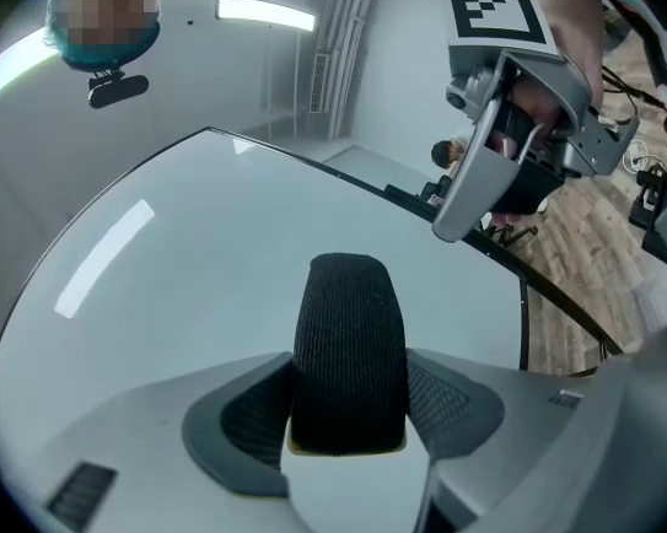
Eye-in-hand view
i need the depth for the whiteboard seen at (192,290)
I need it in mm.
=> 186 mm from the camera.
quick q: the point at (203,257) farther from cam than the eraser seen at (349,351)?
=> yes
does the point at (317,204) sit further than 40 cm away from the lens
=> no
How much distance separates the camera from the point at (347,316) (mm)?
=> Roughly 108 mm from the viewpoint.
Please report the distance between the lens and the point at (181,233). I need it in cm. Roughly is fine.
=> Roughly 22 cm.
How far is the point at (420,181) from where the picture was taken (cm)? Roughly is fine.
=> 256 cm, roughly.
